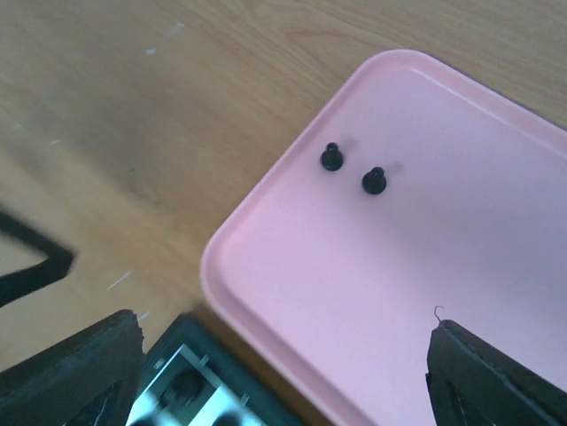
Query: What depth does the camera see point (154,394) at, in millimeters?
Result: about 198 mm
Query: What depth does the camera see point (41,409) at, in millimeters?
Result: about 61 mm
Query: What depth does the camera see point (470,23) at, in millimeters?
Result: about 254 mm
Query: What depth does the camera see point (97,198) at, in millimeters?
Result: about 255 mm
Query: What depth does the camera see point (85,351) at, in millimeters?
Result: about 72 mm
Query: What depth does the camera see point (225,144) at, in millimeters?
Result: about 254 mm
